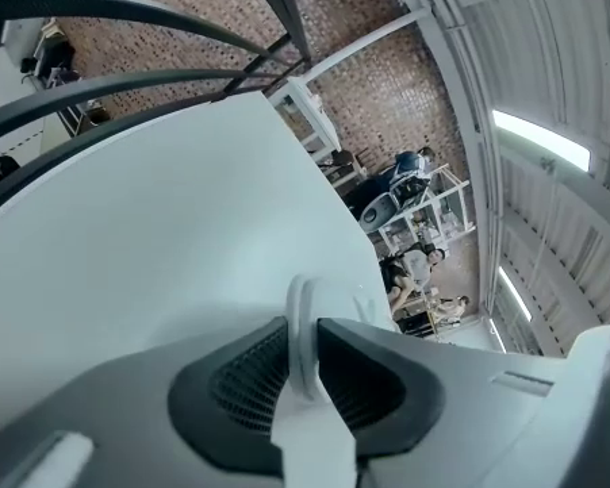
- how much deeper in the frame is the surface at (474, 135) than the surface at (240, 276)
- 1.96 m
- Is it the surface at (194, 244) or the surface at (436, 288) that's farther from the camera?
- the surface at (436, 288)
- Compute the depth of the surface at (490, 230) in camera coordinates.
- 3.04 m
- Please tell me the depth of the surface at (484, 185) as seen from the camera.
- 2.61 m
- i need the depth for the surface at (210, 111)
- 0.21 m
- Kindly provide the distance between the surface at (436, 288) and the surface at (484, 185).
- 2.64 m
